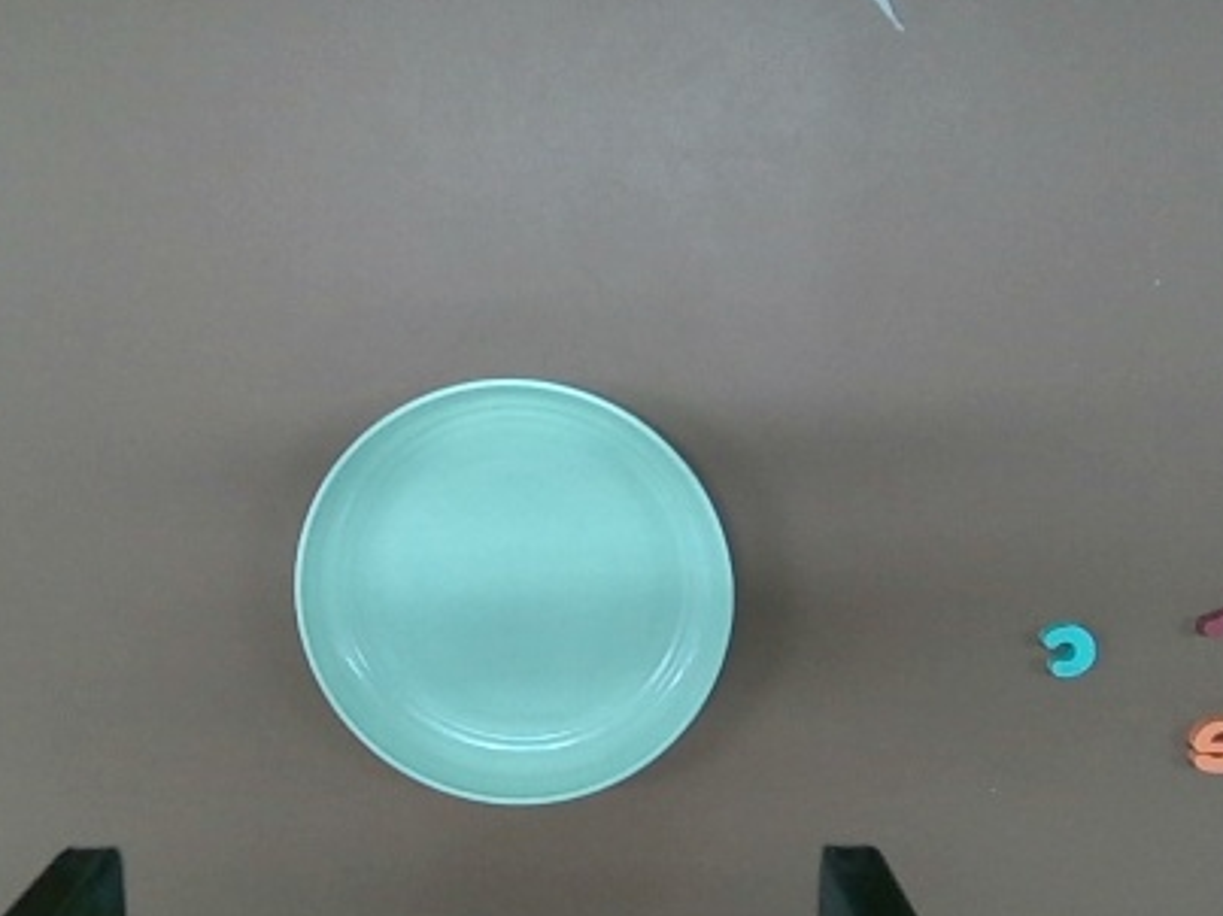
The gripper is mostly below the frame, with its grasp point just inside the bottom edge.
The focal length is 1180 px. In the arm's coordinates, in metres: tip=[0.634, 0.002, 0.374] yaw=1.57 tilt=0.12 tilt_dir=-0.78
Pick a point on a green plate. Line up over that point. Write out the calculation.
Green plate: pixel (517, 589)
Spot straight below the gripper: (595, 425)
Offset right in the image ≈ -0.038 m
Offset up in the image ≈ -0.078 m
Image right, in the arm's axes = (cos(yaw), sin(yaw)) = (cos(1.57), sin(1.57)) = (0.001, 1.000)
Image up, in the arm's axes = (-sin(yaw), cos(yaw)) = (-1.000, 0.001)
Move = offset right * image right + offset up * image up = -0.038 * (0.001, 1.000) + (-0.078) * (-1.000, 0.001) = (0.078, -0.038) m
New position = tip + move = (0.634, 0.002) + (0.078, -0.038) = (0.712, -0.036) m
Distance to move = sqrt(0.078^2 + (-0.038)^2) = 0.087 m
Lined up before the move (within 0.02 m)? 0.087 >= 0.02, so no
